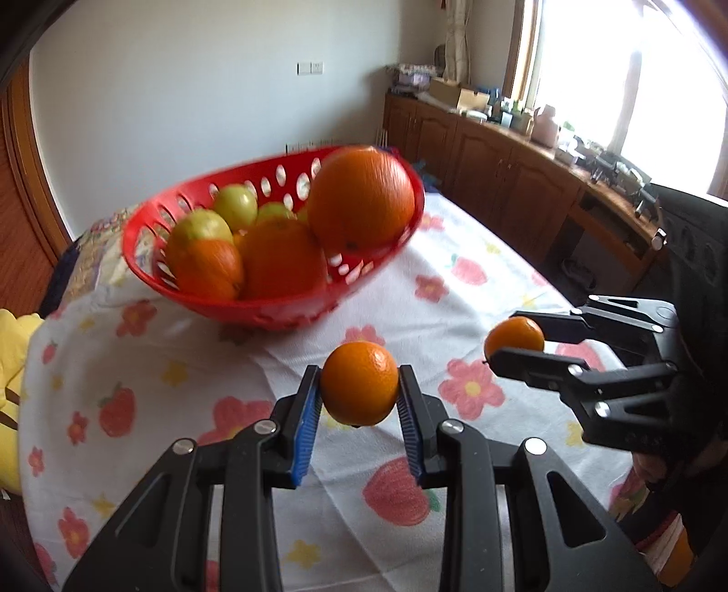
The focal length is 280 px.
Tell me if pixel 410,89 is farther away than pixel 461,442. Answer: Yes
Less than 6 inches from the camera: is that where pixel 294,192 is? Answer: No
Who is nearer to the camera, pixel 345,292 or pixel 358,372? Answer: Pixel 358,372
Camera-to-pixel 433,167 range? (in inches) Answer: Approx. 62.0 inches
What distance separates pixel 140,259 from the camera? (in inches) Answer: Approx. 6.0 inches
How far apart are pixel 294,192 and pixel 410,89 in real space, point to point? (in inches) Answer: Approx. 69.9 inches
